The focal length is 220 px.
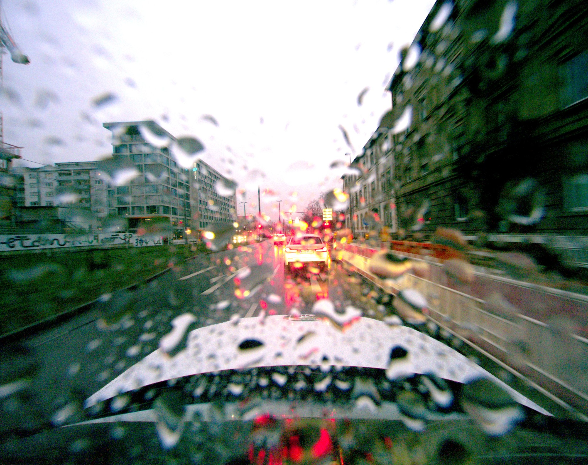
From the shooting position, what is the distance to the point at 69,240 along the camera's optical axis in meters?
34.8

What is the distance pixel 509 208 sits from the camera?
10.5m

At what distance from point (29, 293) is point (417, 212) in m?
20.5

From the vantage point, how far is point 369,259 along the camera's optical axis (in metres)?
6.25

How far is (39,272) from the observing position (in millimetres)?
11491

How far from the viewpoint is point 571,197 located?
793 cm

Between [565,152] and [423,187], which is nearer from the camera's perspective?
[565,152]

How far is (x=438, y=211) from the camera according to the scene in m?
14.8

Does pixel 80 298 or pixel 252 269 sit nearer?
pixel 80 298

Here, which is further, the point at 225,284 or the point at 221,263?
the point at 221,263

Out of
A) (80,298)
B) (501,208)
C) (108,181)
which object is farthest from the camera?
(108,181)

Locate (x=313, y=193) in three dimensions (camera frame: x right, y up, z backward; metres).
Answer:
(2.95, 7.10, -42.37)

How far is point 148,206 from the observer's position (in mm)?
65878

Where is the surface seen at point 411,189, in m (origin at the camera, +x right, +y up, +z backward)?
(9.45, 3.46, -18.37)

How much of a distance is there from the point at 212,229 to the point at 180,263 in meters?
37.2

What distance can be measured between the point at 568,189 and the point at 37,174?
11363cm

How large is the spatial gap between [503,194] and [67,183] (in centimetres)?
10604

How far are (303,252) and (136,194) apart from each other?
7607 cm

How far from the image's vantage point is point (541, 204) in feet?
27.7

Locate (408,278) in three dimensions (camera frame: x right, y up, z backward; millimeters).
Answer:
(2082, -869, -4135)

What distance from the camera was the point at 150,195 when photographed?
65627mm

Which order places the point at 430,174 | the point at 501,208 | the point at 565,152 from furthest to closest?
the point at 430,174 → the point at 501,208 → the point at 565,152

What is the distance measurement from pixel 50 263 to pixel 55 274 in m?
9.42
